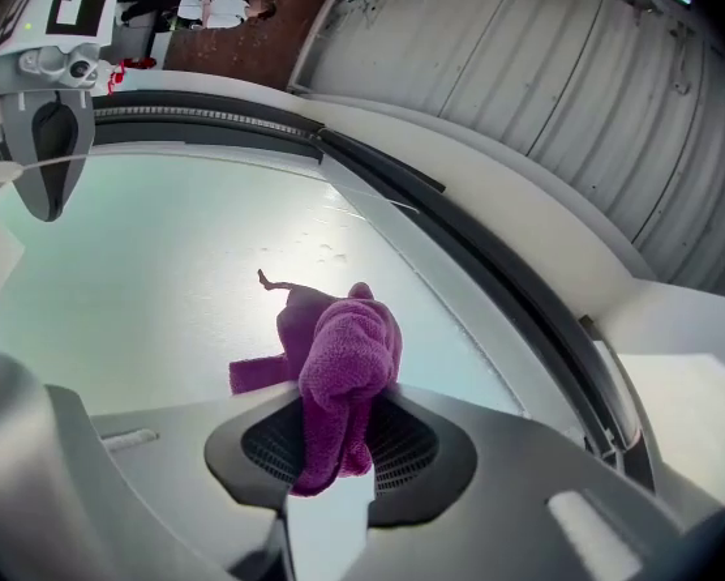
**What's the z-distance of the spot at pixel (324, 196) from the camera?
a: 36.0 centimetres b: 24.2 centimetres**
a

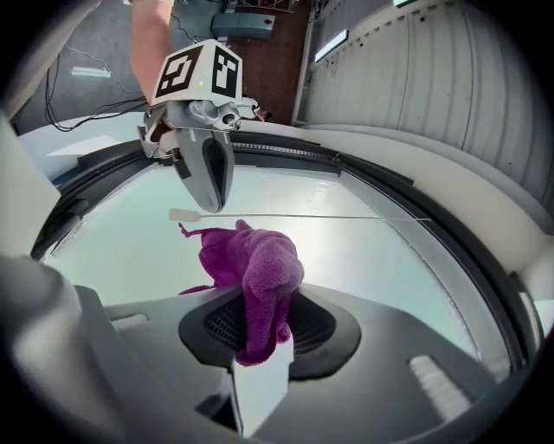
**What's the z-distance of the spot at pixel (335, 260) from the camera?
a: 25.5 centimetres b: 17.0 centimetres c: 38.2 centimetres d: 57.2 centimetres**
b

